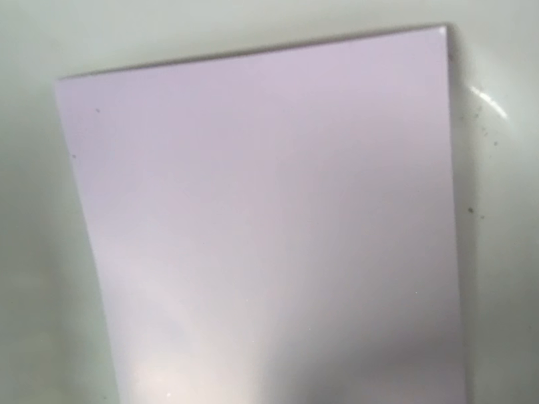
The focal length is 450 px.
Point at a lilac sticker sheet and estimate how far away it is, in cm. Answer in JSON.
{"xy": [274, 239], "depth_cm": 11.4}
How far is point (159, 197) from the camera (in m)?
0.116
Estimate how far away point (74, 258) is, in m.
0.122
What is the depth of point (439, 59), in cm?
9.3
